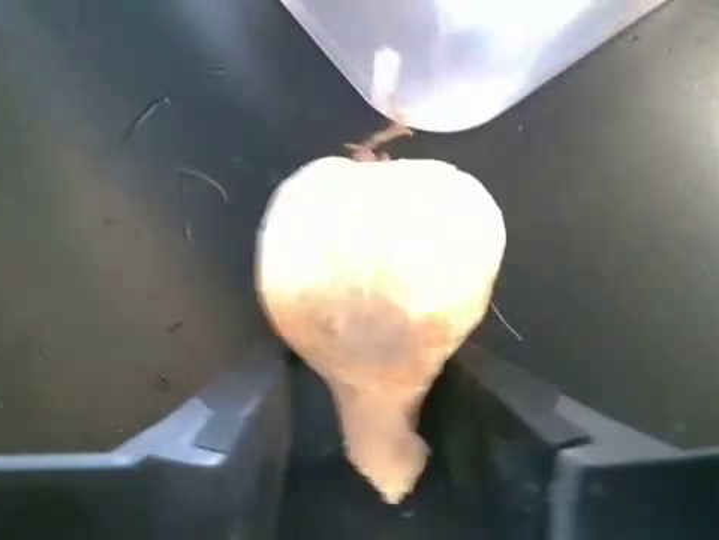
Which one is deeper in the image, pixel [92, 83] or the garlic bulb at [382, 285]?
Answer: pixel [92, 83]
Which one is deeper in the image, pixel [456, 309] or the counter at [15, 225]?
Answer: counter at [15, 225]
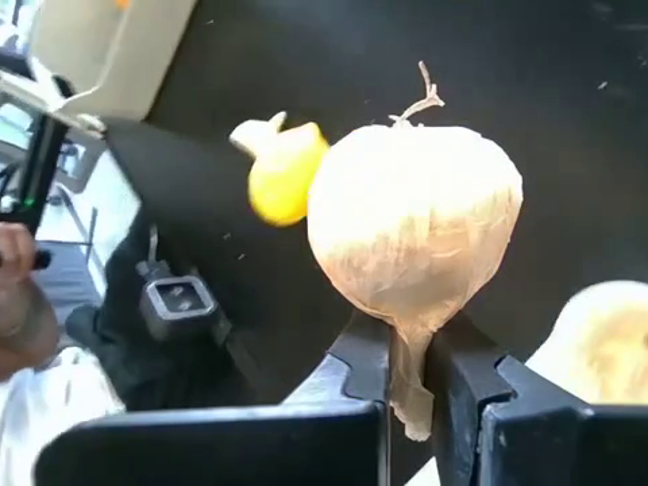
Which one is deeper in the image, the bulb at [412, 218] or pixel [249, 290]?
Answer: pixel [249, 290]
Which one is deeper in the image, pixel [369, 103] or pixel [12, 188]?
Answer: pixel [12, 188]
